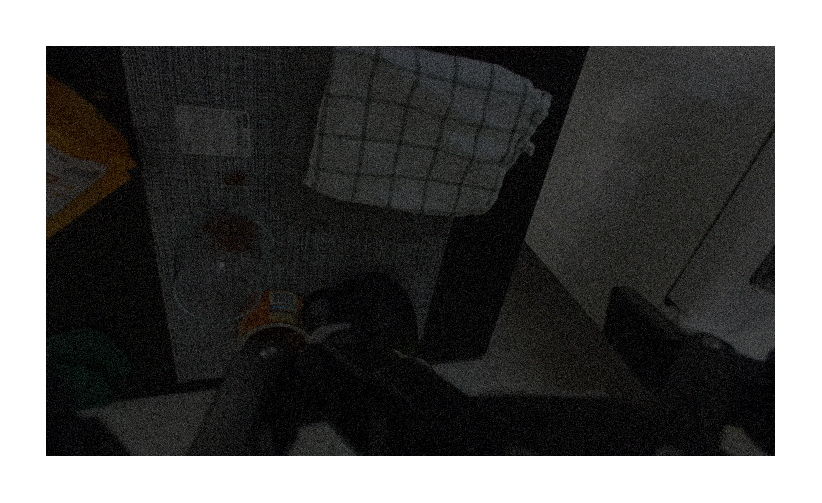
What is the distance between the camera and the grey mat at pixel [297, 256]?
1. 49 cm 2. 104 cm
1. 49 cm
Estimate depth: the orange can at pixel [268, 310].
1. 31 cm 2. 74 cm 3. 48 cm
3. 48 cm
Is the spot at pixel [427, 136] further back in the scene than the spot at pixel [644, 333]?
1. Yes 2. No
1. Yes
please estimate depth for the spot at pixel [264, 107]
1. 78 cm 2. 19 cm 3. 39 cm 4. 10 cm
3. 39 cm
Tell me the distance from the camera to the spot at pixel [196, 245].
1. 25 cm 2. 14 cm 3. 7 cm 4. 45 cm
4. 45 cm
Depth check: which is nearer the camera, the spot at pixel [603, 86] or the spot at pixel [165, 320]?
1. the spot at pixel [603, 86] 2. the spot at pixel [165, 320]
2. the spot at pixel [165, 320]
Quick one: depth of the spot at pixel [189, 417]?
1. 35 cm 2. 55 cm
2. 55 cm
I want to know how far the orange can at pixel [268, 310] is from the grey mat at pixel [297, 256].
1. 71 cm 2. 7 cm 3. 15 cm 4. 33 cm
2. 7 cm
